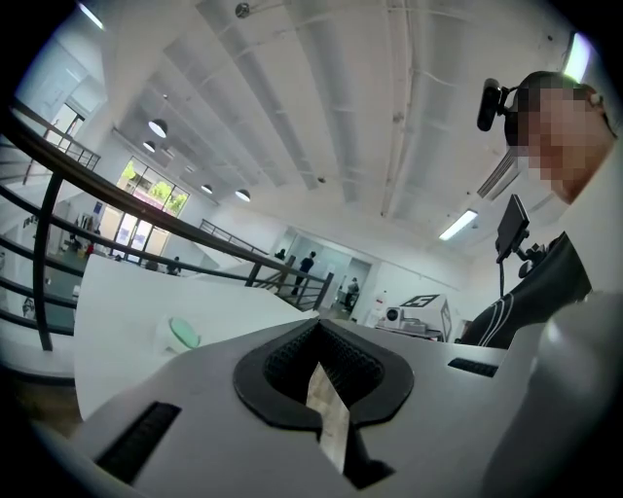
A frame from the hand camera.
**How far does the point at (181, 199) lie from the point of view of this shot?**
5.61 metres.

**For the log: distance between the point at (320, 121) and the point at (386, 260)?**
3.85 metres.

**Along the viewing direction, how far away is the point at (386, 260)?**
3.96 metres.

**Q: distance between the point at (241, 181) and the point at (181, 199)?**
3.36 metres.

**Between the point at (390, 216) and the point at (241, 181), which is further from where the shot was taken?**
The point at (241, 181).

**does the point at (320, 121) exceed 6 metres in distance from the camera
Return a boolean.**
False

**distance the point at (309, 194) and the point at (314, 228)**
1.45 metres.

